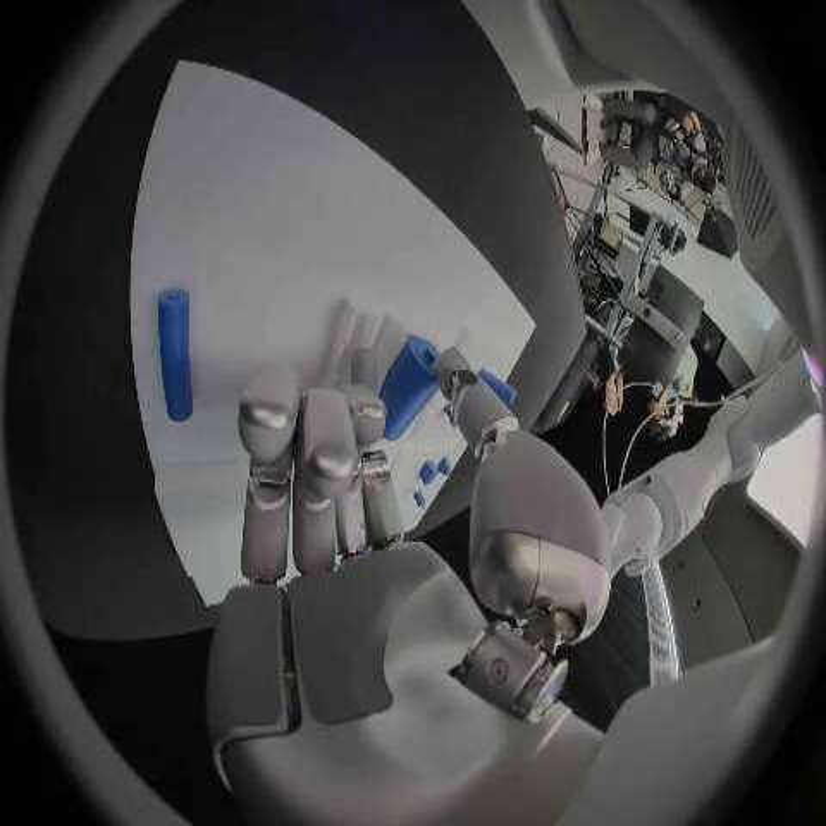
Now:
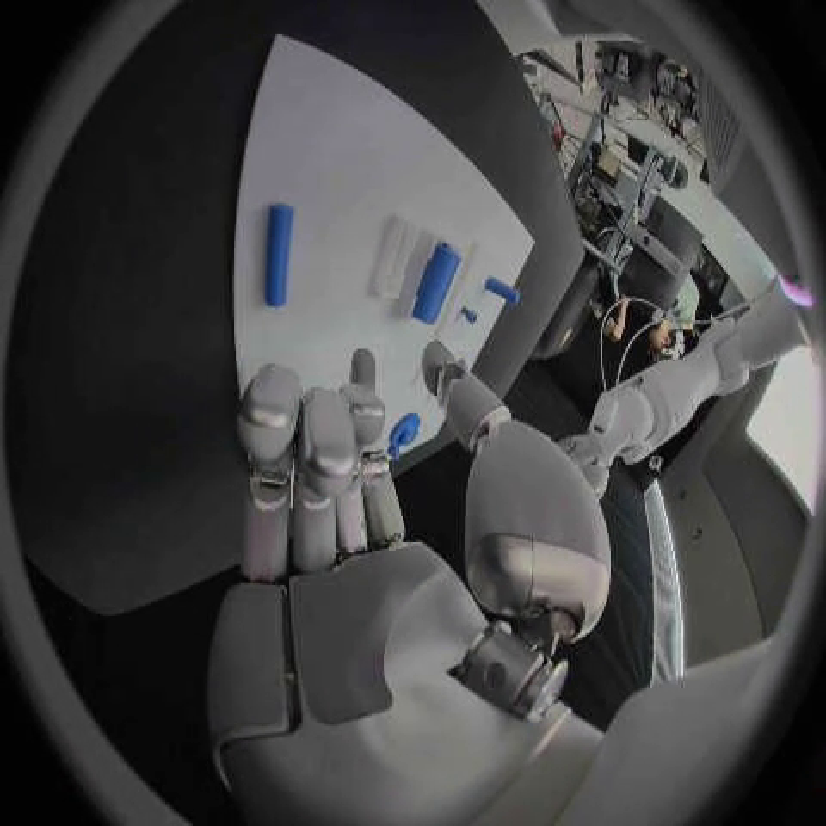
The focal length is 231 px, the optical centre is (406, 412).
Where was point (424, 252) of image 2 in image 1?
[388, 348]
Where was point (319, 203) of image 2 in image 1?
[232, 287]
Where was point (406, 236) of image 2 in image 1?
[362, 326]
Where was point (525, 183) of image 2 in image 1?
[526, 255]
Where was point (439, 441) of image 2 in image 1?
[422, 530]
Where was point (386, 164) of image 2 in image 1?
[327, 229]
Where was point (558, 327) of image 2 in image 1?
[557, 403]
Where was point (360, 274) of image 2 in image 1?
[298, 375]
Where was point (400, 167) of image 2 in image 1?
[349, 234]
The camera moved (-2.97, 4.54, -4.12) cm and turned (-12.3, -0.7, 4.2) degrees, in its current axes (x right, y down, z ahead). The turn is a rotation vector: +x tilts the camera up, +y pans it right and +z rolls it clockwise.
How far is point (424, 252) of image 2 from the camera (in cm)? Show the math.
Same point in image 1: (388, 348)
Lens distortion: too large to triangulate
Depth by eye ≈ 18.8 cm
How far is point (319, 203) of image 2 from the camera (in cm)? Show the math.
Same point in image 1: (232, 287)
Lens distortion: too large to triangulate
Depth by eye ≈ 11.4 cm
